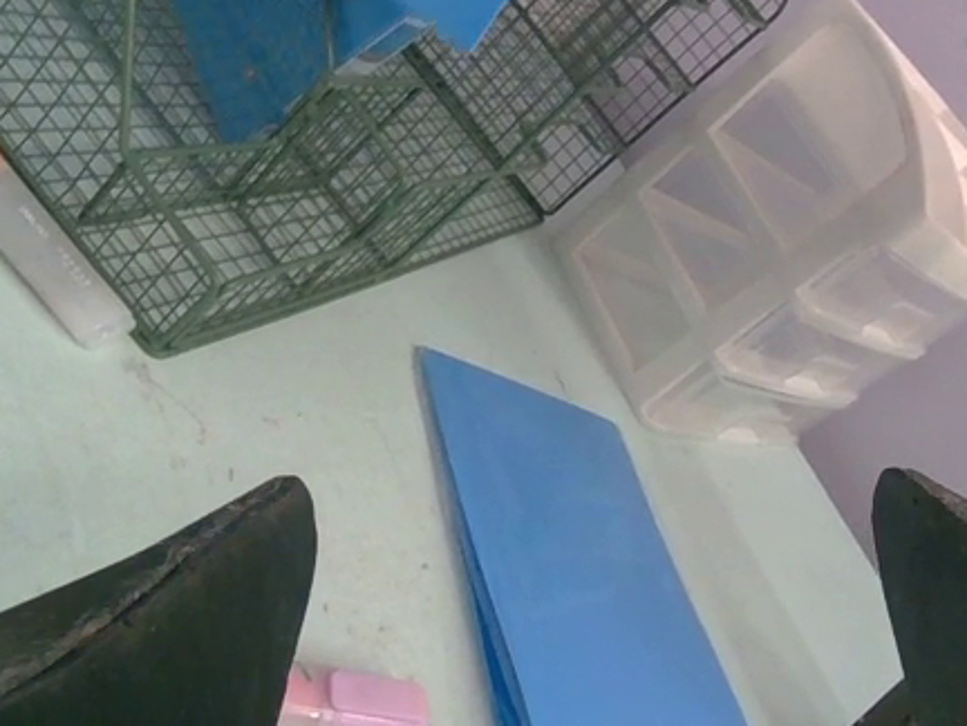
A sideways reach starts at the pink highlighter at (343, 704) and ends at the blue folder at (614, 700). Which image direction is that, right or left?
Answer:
Right.
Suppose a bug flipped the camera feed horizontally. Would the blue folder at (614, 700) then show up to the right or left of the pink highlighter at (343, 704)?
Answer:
Left.
